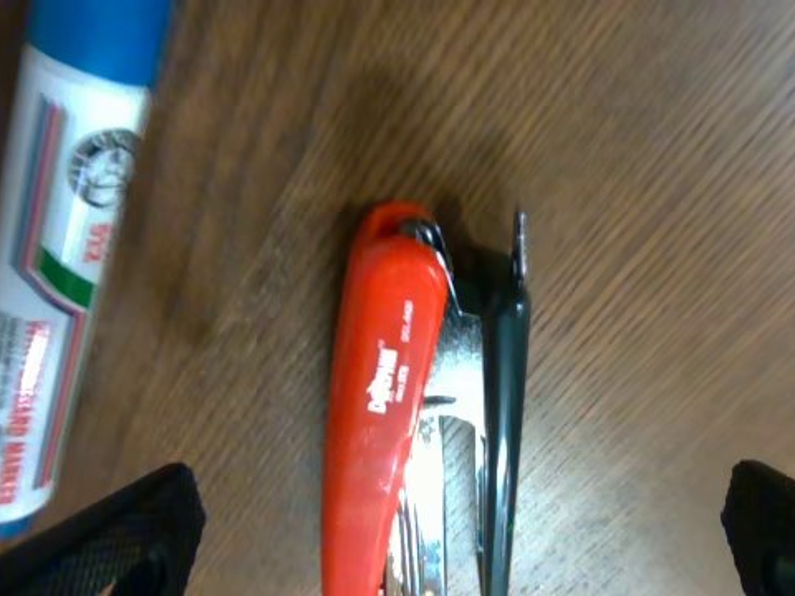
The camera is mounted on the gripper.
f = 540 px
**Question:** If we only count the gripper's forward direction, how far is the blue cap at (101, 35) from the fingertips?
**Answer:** about 1.0 centimeters

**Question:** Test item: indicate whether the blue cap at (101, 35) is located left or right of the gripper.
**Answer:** left

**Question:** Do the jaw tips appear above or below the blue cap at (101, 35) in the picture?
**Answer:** below

